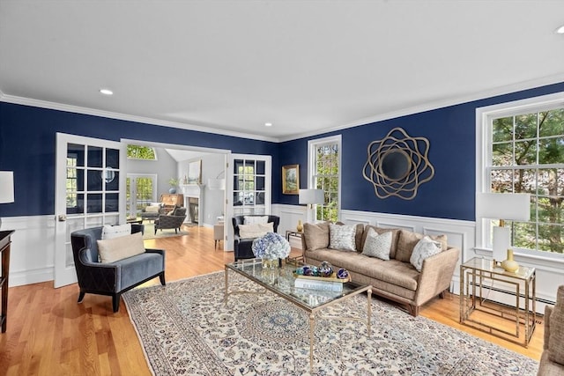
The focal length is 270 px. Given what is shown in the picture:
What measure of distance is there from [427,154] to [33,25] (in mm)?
4363

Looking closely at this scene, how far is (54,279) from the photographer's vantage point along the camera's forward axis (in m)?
3.64

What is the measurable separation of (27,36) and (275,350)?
317 cm

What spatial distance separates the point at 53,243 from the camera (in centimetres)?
388

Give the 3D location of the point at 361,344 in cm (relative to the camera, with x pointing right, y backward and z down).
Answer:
(68, -232, 134)

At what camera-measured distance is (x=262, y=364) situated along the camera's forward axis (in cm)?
204

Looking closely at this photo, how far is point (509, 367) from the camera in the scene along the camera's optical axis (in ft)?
6.76

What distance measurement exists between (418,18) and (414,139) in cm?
236

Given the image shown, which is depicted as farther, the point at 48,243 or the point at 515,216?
the point at 48,243

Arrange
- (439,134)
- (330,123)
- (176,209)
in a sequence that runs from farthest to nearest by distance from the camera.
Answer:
(176,209), (330,123), (439,134)

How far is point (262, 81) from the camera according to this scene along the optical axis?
303 cm

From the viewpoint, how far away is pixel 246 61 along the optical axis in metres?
2.53

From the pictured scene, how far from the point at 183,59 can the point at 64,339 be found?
8.91 feet

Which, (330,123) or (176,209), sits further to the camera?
(176,209)

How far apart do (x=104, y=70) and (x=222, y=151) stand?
9.68 feet

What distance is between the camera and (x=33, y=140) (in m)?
3.72

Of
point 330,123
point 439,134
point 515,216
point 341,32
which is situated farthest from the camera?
point 330,123

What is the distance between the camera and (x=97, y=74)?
112 inches

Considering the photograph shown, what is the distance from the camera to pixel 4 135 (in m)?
3.56

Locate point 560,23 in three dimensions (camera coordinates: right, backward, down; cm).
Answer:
(199, -193, -117)

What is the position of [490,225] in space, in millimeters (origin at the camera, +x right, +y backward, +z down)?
(2545, -3311, 463)

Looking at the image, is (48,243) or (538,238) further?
(48,243)

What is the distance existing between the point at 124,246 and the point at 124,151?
1756mm
